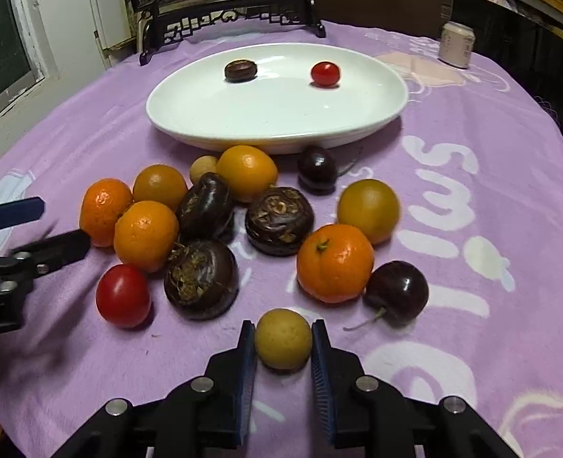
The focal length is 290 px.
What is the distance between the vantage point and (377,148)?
227 millimetres

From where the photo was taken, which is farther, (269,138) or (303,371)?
(269,138)

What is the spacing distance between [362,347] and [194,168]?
0.501ft

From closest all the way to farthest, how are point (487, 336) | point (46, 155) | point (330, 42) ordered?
point (487, 336), point (46, 155), point (330, 42)

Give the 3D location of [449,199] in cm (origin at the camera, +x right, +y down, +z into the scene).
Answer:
(12.2, -2.4, 18.5)

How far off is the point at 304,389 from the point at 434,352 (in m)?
0.066

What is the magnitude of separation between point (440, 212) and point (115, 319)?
0.679 feet

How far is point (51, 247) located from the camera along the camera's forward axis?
11.5 cm

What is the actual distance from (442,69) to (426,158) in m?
0.301

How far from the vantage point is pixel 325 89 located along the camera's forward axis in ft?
0.958

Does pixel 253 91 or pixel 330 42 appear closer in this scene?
pixel 253 91

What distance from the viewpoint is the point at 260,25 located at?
0.541m

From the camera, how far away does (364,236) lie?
136 mm

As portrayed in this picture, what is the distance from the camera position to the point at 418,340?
124mm

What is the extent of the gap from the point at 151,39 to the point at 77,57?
95.2 cm

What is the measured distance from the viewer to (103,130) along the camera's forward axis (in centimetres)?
28.1

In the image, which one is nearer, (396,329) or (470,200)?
(396,329)

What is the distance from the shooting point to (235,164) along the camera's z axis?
17.4 centimetres

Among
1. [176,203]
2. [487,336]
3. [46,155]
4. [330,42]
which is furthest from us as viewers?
[330,42]

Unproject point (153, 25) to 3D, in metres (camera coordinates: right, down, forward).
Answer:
(-0.279, -0.455, 0.474)

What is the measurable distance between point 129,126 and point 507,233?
36.6 centimetres

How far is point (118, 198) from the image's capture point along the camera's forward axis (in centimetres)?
15.8

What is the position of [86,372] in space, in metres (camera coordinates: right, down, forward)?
(-0.106, 0.074, 0.116)
